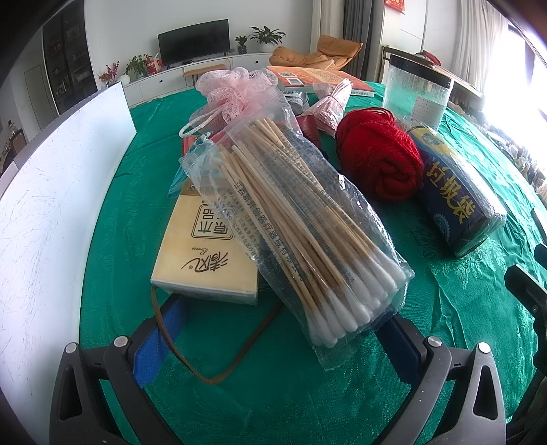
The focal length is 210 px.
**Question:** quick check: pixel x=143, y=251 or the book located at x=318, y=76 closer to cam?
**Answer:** pixel x=143, y=251

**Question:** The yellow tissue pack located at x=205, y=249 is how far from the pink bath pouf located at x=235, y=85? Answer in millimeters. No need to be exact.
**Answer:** about 174 millimetres

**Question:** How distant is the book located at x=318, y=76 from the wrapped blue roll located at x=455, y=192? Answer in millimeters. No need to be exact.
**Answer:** about 389 millimetres

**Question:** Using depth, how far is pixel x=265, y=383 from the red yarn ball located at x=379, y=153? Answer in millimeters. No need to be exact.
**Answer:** about 147 millimetres

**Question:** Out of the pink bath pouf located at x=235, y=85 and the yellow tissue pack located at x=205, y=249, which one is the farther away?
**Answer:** the pink bath pouf

